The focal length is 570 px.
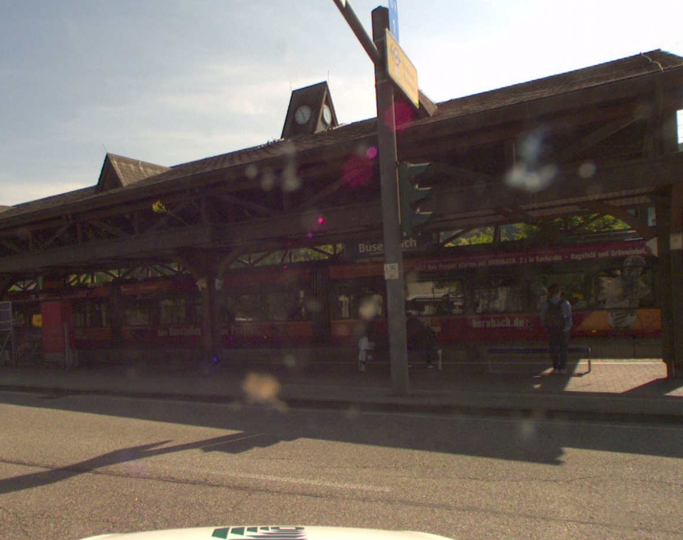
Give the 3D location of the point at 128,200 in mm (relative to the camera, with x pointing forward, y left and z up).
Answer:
(15163, 5991, 1910)

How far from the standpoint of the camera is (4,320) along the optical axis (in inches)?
615

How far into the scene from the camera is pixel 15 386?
1108 cm

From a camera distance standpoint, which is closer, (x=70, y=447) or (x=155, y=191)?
(x=70, y=447)

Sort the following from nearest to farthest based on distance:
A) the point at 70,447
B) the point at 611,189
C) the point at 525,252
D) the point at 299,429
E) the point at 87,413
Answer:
the point at 70,447 → the point at 299,429 → the point at 87,413 → the point at 611,189 → the point at 525,252

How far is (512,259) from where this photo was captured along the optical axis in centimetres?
1935

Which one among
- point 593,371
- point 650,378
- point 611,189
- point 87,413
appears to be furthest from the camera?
point 593,371

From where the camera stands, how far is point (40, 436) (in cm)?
681

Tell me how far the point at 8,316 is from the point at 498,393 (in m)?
13.9

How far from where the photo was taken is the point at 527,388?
10035 mm

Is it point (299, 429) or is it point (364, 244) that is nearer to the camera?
point (299, 429)

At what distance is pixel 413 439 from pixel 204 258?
934 cm

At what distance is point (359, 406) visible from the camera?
855 centimetres

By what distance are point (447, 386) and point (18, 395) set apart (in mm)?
8511

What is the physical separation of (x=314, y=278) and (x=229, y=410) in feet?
44.7

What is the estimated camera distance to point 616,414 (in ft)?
25.1

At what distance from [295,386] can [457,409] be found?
11.6ft

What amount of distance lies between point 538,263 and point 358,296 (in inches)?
239

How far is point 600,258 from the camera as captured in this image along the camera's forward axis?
18.6 meters

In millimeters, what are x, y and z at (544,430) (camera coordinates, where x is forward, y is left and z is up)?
(7124, -2350, -1911)

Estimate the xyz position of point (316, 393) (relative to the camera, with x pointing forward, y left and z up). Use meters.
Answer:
(9.55, 0.48, -2.09)

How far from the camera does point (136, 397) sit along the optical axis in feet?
32.6
